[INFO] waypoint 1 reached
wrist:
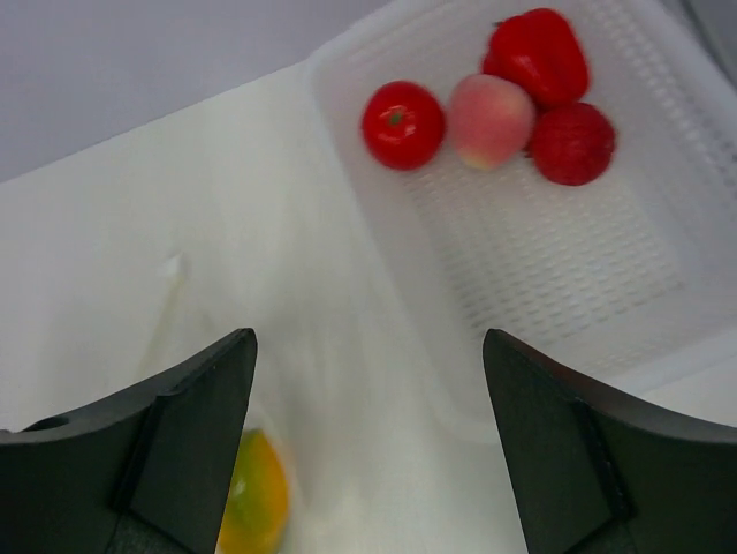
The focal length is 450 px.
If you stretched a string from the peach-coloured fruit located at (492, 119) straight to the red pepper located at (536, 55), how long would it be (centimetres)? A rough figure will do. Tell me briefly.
7 centimeters or so.
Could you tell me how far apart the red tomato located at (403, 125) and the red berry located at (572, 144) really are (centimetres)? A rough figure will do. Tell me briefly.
Estimated: 14 centimeters.
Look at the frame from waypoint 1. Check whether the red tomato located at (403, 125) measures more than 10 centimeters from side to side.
No
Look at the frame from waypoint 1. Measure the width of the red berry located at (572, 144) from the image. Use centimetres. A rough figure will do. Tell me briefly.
About 6 centimeters across.
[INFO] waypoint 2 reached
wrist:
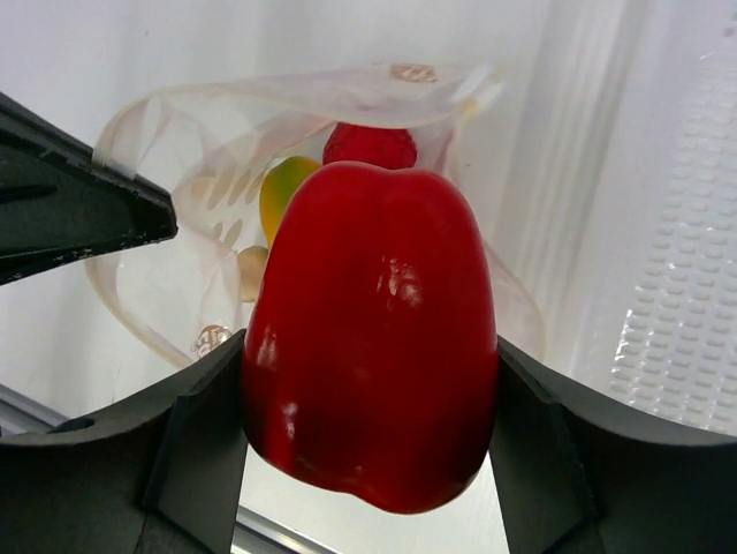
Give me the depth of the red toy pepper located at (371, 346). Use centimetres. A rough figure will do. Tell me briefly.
That's 10 centimeters.
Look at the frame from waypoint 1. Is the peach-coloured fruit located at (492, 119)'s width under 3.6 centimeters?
No
